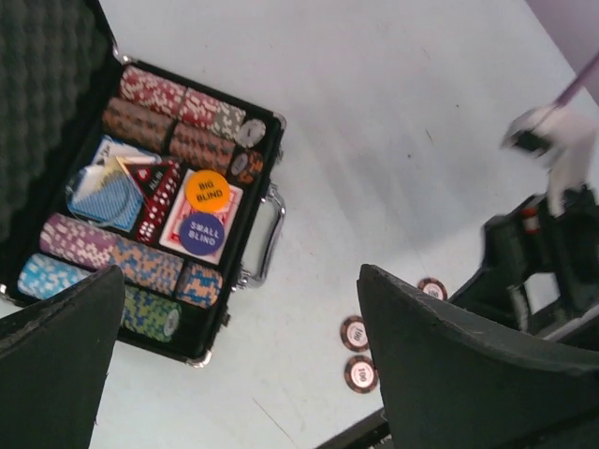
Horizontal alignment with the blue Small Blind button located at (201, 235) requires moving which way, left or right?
Left for the blue Small Blind button located at (201, 235).

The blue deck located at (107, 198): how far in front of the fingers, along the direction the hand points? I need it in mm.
The blue deck located at (107, 198): 204 mm.

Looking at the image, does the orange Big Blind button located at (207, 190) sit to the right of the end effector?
no

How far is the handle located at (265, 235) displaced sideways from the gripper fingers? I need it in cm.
About 2.6 cm right.

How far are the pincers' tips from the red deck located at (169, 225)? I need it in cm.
Distance is 28.6 cm.

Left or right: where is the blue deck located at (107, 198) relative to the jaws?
Left for the blue deck located at (107, 198).

